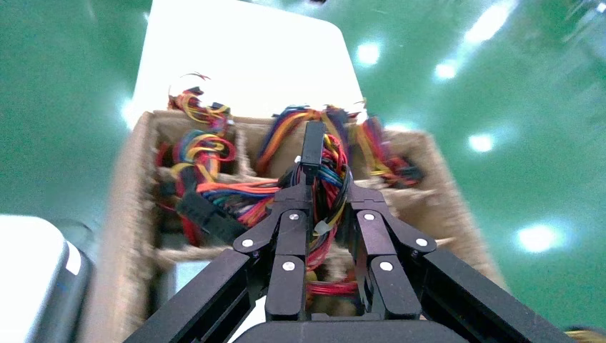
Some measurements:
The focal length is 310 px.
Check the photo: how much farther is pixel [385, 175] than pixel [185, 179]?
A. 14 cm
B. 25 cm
A. 14 cm

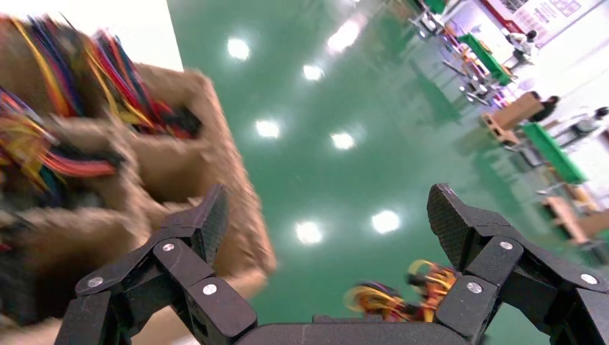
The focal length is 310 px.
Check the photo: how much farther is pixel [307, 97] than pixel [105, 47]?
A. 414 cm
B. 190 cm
B. 190 cm

